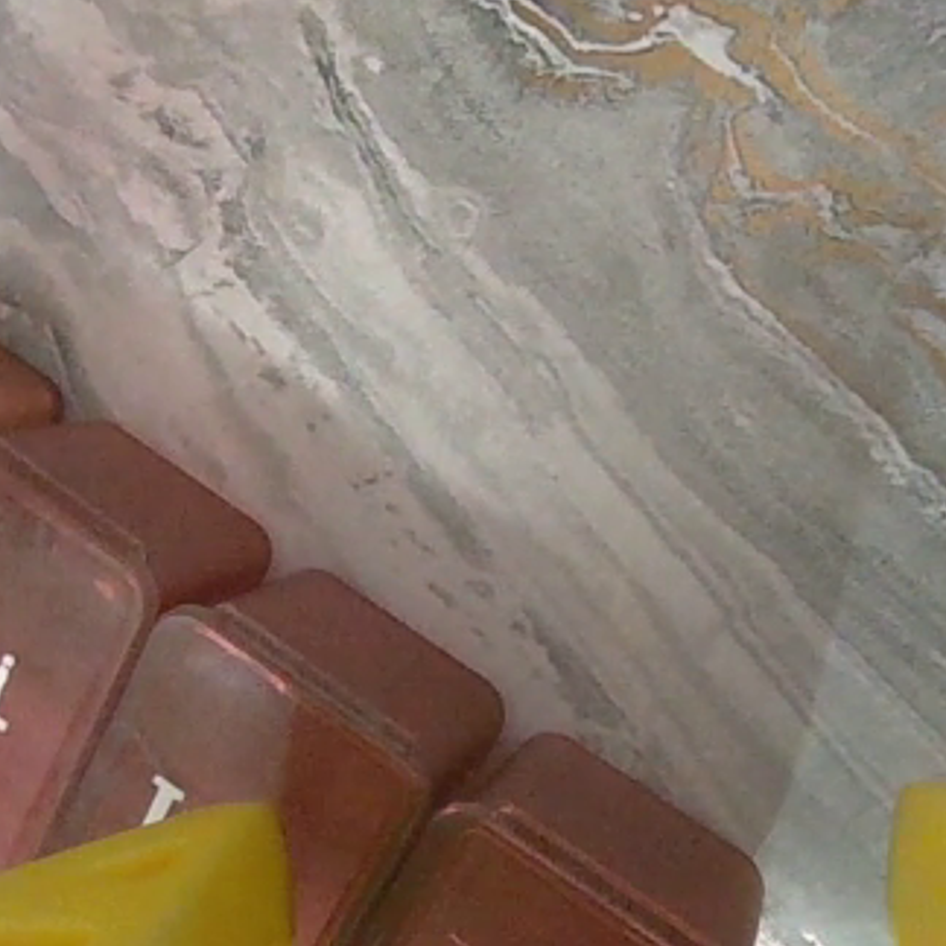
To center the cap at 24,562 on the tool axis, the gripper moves 4.9cm left and 1.8cm up.
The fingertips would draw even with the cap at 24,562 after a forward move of 1.5cm.
